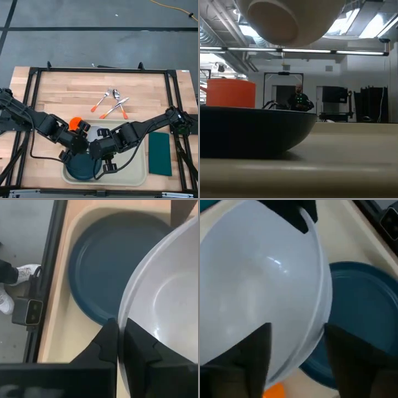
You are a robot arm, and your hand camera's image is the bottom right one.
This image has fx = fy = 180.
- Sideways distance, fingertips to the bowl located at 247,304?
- left by 4.3 centimeters
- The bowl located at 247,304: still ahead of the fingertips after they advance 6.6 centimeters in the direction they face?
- yes
